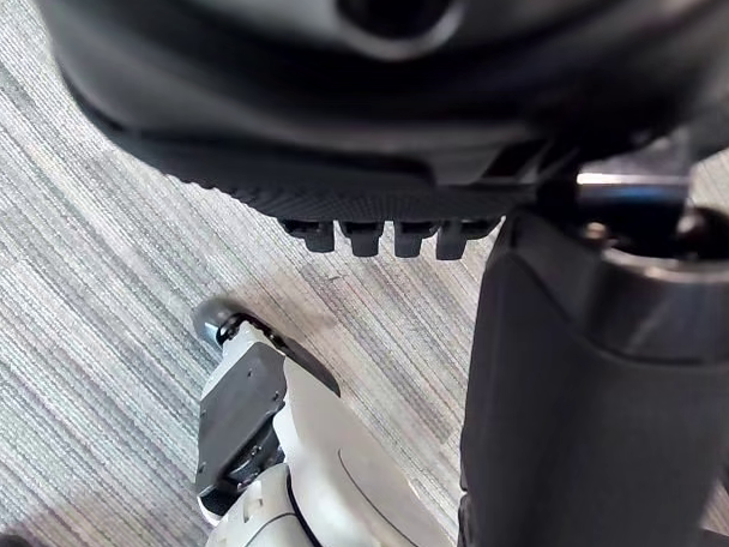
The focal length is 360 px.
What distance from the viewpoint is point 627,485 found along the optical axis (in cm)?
4.0

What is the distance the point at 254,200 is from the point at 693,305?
0.223 feet

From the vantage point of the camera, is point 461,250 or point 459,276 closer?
point 461,250

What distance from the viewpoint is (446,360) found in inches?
20.94

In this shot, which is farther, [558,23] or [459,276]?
[459,276]

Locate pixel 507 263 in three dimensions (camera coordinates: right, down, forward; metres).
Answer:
(0.023, -0.002, 0.057)

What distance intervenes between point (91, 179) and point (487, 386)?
58.0cm

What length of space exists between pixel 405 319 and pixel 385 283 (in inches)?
2.44

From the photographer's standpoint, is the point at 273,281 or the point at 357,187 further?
the point at 273,281

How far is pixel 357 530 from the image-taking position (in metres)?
0.130

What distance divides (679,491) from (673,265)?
0.027m

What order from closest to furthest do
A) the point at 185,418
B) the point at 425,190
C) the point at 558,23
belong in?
the point at 558,23, the point at 425,190, the point at 185,418

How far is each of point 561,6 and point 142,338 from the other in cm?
55.2

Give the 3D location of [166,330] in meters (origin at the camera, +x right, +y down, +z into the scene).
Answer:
(-0.261, 0.075, 0.483)

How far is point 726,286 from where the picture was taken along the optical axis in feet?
0.112

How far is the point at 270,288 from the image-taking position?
1.639 ft

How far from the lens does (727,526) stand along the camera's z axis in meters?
0.583

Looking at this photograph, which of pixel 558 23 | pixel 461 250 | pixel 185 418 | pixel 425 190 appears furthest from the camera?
pixel 185 418

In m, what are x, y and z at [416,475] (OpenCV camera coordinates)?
(0.074, 0.290, 0.495)

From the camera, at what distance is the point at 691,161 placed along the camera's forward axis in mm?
42

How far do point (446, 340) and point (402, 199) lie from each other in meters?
0.504

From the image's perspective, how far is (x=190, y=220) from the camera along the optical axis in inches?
19.62

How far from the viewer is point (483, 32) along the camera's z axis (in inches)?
1.49
